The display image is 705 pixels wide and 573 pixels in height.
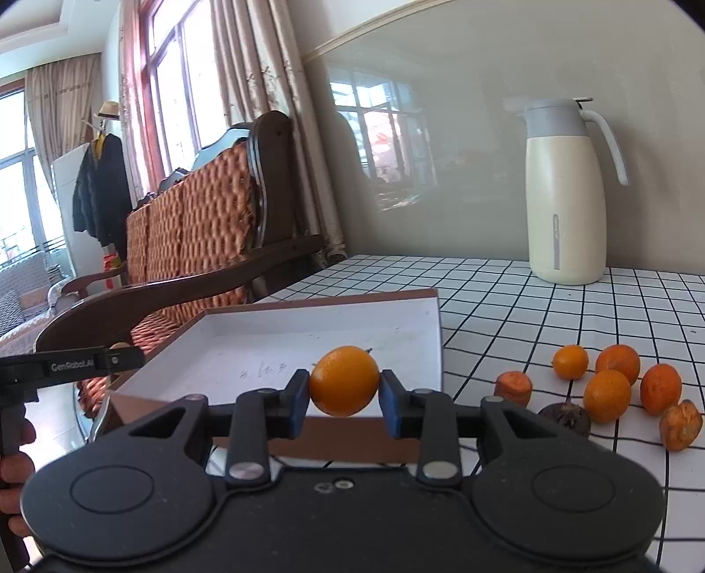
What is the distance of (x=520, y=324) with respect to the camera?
0.341 m

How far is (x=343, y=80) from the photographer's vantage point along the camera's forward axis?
66.0cm

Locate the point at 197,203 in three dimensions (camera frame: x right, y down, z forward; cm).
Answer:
(-46.9, -30.4, 92.5)

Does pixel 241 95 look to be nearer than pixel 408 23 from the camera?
No

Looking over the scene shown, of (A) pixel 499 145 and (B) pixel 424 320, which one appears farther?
(A) pixel 499 145

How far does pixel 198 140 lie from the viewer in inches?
53.08

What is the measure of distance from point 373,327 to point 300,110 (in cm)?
61.4

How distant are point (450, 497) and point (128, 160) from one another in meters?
2.318

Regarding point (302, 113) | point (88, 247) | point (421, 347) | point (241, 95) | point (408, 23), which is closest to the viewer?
point (421, 347)

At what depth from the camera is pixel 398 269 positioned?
62.4cm

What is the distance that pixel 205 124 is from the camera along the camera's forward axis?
4.186 ft

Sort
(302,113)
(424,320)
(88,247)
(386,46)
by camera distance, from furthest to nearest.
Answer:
(88,247) → (302,113) → (386,46) → (424,320)

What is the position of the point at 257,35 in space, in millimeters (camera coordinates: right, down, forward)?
(-244, -724, 660)

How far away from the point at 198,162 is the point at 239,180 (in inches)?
15.01

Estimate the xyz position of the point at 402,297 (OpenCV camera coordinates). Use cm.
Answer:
(6.4, -0.4, 37.4)

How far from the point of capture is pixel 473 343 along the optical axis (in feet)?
1.085

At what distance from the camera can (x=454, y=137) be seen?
0.562 m

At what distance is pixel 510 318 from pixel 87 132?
3.937 metres

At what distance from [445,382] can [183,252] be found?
1022 mm

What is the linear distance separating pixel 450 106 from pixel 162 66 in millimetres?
1944

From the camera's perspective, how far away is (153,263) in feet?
4.200

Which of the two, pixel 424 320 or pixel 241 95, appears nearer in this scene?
pixel 424 320

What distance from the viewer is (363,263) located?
0.708 m
